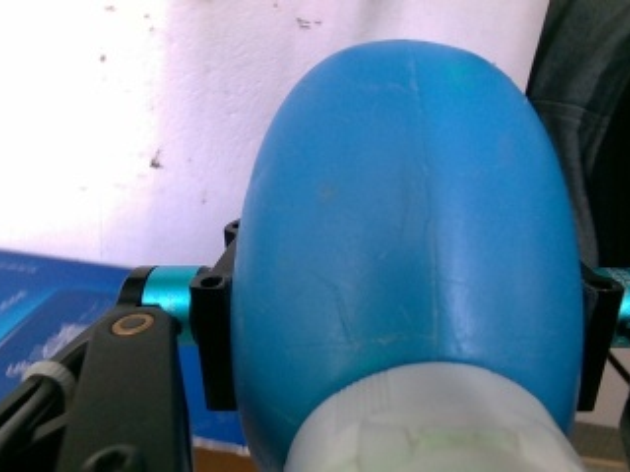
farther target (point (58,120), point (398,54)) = point (58,120)
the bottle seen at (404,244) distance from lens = 0.066 m
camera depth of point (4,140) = 0.319 m
